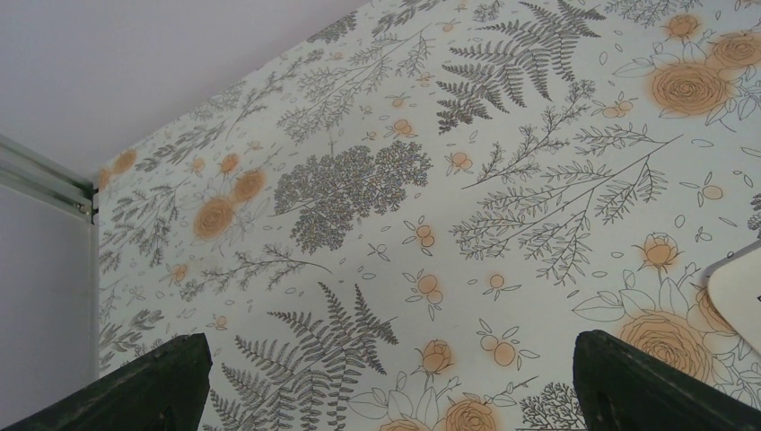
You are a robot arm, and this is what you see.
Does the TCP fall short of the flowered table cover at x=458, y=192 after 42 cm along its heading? no
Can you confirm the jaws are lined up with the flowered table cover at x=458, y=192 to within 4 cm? no
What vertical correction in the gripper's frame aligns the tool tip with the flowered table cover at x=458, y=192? down: 2.9 cm
